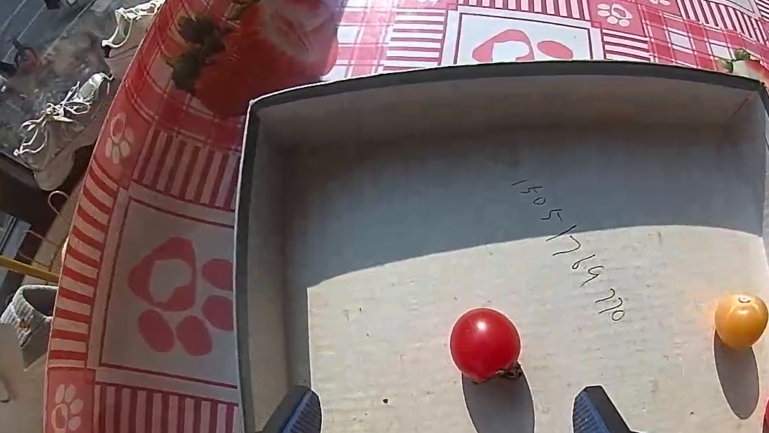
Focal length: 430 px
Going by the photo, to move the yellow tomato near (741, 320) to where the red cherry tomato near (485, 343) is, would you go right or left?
Left
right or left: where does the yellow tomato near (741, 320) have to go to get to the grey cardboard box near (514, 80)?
Left
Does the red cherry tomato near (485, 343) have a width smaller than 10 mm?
No
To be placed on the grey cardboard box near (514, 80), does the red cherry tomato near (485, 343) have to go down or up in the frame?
Up
